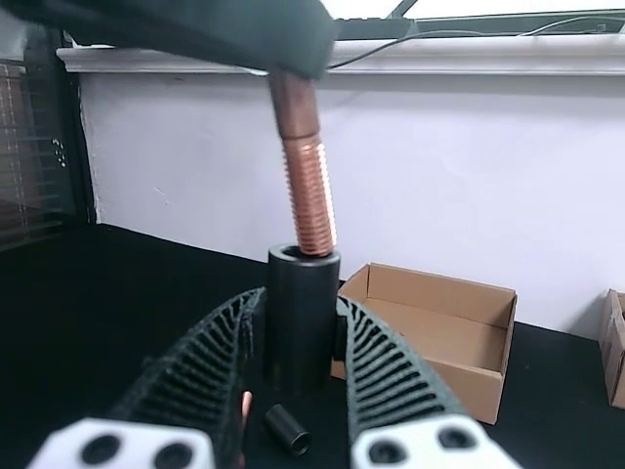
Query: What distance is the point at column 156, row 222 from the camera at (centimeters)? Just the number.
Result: 66.6
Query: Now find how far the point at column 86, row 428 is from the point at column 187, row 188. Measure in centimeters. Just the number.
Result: 57.6
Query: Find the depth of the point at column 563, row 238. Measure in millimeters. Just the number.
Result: 426
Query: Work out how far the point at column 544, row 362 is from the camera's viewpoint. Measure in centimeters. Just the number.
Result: 39.8
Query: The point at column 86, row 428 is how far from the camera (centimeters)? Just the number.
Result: 7.4
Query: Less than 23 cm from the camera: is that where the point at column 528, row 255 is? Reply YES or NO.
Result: NO
